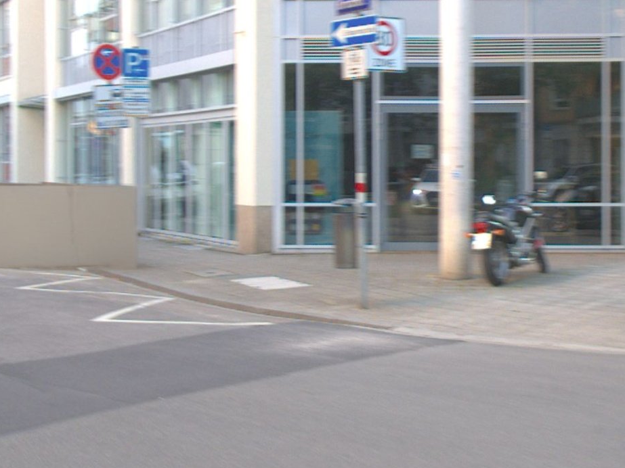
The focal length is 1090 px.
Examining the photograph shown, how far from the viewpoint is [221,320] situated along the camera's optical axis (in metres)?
11.6

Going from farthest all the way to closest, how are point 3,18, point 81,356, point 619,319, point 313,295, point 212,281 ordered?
point 3,18
point 212,281
point 313,295
point 619,319
point 81,356

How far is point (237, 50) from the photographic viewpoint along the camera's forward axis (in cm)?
1849

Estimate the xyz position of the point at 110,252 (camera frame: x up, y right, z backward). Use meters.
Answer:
(-0.27, -3.08, -17.08)

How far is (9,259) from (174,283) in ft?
10.1

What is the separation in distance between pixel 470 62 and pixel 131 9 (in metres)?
9.02

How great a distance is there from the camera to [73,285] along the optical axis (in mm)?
15064

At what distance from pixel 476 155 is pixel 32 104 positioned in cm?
1826

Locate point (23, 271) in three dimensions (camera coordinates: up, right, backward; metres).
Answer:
(-0.54, -4.39, -17.14)

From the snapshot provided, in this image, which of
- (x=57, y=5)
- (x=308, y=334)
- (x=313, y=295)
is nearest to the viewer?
(x=308, y=334)

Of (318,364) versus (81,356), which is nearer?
(318,364)

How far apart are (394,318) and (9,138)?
993 inches

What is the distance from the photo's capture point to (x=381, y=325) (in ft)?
36.8

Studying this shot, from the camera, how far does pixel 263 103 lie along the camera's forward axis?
58.9 ft

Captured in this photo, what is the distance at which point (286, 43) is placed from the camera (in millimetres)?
17952

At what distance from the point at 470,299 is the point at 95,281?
5.85 metres

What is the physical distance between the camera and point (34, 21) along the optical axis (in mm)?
33088

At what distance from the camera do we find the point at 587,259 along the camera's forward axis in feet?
55.6

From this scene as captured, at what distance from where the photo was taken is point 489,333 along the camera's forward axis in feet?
35.4

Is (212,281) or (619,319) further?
(212,281)

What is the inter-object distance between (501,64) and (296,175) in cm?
381

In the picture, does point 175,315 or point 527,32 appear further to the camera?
point 527,32

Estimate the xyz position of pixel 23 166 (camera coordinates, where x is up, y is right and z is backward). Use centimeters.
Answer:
(196, -856, -3323)
